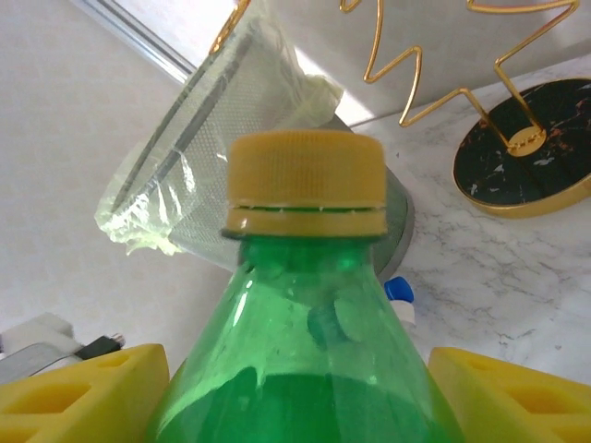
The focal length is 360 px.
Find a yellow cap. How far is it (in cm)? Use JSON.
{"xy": [283, 173], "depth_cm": 7.6}
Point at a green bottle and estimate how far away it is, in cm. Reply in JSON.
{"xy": [305, 357], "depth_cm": 6.9}
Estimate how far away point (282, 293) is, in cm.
7.6
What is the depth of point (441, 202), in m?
0.429
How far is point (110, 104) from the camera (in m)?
0.690
